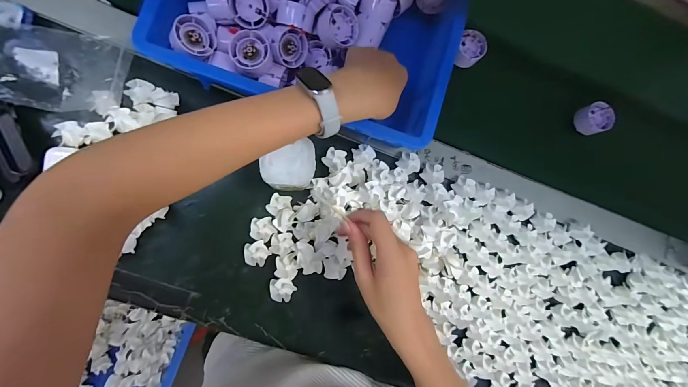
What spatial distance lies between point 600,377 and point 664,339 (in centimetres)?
12.6

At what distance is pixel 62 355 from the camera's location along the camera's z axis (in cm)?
16.5

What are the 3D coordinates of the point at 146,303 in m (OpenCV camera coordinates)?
(-0.254, 0.141, 0.383)

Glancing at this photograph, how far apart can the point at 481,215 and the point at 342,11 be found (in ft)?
1.109

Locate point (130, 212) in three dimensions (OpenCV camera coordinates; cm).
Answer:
(-15.4, 1.4, 21.5)

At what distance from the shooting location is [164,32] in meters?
0.352

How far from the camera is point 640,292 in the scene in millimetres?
465

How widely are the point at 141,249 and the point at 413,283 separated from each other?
0.342 metres

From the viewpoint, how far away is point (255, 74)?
37.1 centimetres

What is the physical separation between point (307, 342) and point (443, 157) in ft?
1.089

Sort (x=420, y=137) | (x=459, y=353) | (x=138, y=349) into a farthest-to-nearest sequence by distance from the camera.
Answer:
1. (x=138, y=349)
2. (x=459, y=353)
3. (x=420, y=137)

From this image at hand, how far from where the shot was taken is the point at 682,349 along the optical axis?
18.34 inches

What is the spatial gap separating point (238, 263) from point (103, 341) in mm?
415

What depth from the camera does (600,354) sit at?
0.435 meters

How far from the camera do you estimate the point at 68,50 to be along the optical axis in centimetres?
38.7

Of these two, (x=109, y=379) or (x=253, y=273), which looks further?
(x=109, y=379)

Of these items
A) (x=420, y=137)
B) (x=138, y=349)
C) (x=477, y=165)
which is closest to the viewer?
(x=420, y=137)

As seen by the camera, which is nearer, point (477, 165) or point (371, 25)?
point (371, 25)

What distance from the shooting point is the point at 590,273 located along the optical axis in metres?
0.451

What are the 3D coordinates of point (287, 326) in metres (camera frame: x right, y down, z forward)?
(-0.076, 0.182, 0.406)

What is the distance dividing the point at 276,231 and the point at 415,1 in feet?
1.327

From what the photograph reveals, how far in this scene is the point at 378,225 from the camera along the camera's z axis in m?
0.287

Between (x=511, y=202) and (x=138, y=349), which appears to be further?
(x=138, y=349)
